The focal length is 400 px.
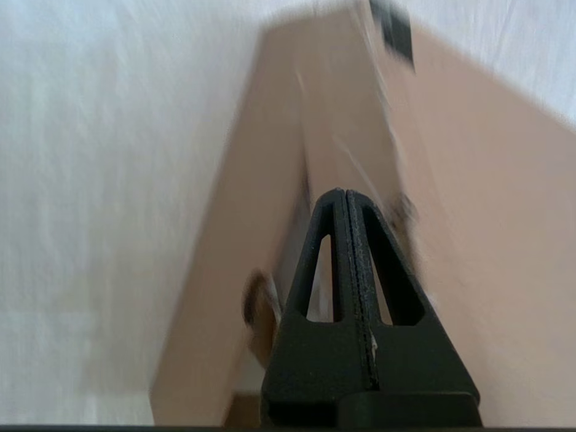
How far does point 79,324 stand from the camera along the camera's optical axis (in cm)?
25.8

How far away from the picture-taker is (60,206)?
0.23m

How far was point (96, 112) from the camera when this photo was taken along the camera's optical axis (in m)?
0.23

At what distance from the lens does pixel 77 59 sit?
22.0cm

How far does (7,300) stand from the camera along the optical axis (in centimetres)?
23.4

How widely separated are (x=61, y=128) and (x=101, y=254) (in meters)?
0.08

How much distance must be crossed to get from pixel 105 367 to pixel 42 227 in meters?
0.10

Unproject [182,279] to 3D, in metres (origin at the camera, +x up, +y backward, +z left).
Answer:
(-0.044, -0.280, 0.073)

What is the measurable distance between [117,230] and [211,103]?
10.0 cm

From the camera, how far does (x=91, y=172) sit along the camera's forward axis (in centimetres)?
23.8

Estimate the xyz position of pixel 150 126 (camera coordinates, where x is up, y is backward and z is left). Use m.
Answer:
(0.054, -0.246, 0.083)

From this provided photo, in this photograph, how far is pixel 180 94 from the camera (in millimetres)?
250

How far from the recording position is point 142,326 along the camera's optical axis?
27.7cm

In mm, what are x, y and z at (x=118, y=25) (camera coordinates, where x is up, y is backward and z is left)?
(105, -224, 92)

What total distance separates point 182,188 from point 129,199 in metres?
0.03

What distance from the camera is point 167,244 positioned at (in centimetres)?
26.9

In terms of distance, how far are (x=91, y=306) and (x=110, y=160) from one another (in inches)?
3.71

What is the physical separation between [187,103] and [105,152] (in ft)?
0.19
